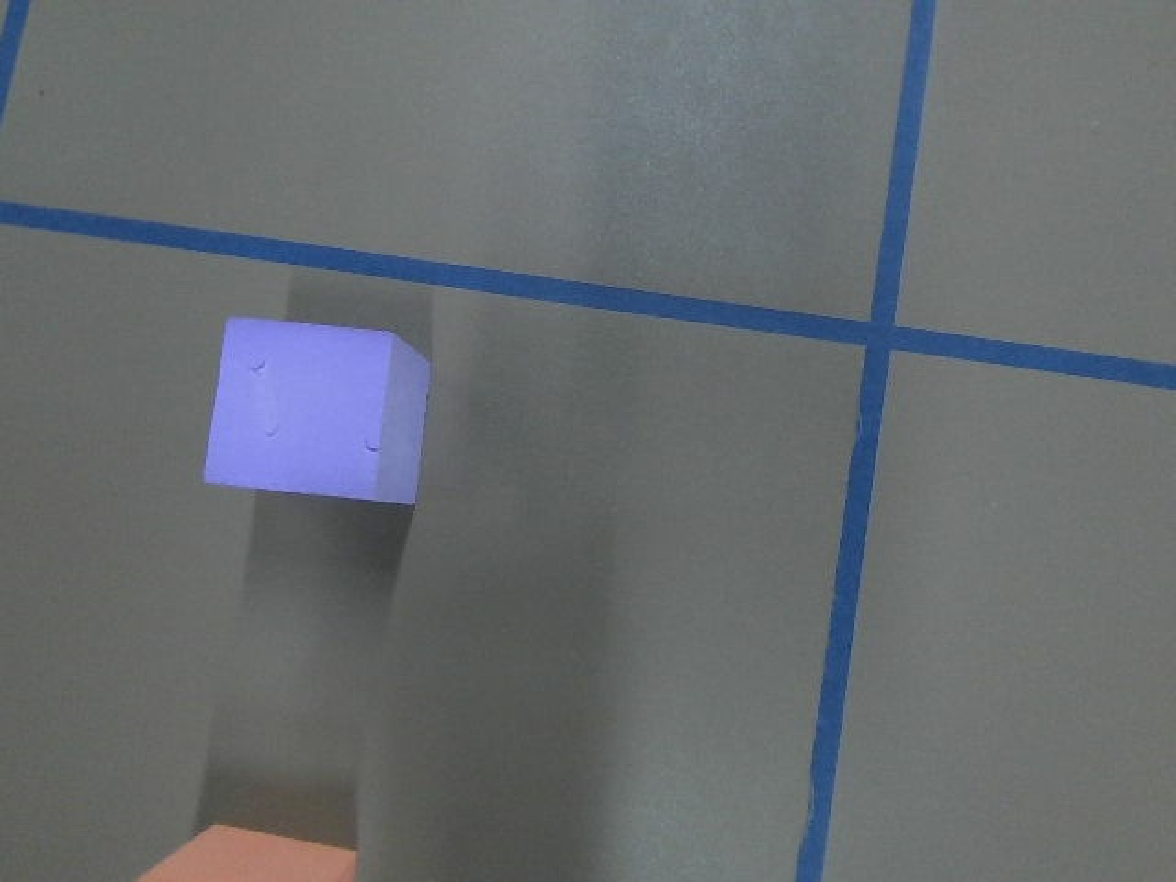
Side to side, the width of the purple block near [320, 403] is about 7.9 cm.
